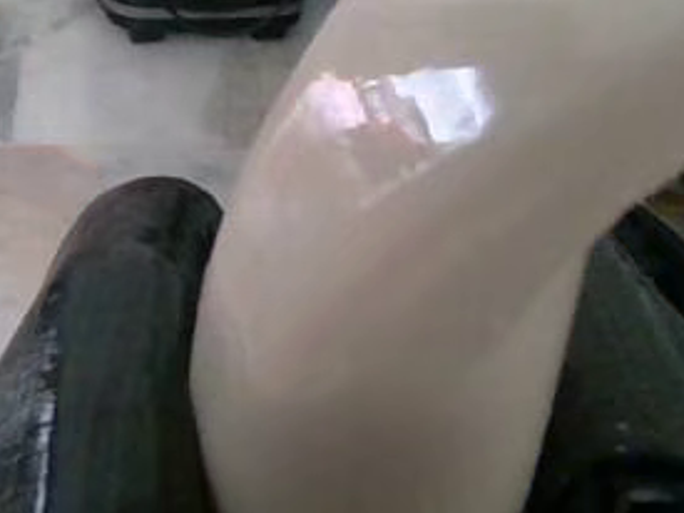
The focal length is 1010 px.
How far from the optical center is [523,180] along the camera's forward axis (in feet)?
0.274

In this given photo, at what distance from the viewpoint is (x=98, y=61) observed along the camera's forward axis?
4.064 ft

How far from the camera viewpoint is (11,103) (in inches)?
45.52

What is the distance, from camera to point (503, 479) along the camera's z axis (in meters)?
0.067

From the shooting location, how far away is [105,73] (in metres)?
1.222

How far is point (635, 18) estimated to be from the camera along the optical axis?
7.9 centimetres

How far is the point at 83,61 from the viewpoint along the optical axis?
123.4 cm
